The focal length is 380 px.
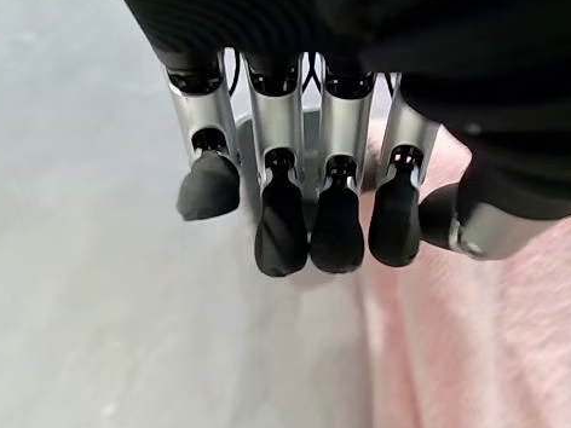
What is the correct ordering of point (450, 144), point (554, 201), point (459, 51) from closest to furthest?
point (459, 51), point (554, 201), point (450, 144)

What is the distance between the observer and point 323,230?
5.10 inches

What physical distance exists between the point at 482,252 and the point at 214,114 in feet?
0.312

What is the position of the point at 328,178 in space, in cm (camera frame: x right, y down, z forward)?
(1.6, -1.3, 13.7)

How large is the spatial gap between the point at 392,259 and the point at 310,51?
7.3 cm

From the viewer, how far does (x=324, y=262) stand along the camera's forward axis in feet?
0.425

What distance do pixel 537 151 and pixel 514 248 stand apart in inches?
2.38

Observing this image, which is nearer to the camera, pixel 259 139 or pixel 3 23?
pixel 259 139

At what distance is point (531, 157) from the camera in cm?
6.2

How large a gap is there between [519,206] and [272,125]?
82mm

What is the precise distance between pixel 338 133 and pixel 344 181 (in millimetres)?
18

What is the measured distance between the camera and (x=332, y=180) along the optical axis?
13.7 cm

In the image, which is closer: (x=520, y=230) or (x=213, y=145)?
(x=520, y=230)

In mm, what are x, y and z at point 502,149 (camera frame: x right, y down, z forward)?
(38, -11, 64)

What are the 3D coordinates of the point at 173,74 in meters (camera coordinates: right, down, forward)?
(-0.031, -0.039, 0.111)

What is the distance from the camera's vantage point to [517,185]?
76mm

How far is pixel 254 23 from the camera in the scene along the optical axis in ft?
0.253

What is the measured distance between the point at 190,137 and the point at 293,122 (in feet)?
0.116

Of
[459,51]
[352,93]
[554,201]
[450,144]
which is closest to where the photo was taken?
[459,51]

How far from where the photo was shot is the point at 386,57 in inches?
2.53

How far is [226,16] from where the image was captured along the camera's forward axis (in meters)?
0.077

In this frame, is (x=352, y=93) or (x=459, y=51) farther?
(x=352, y=93)

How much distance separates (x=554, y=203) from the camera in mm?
79
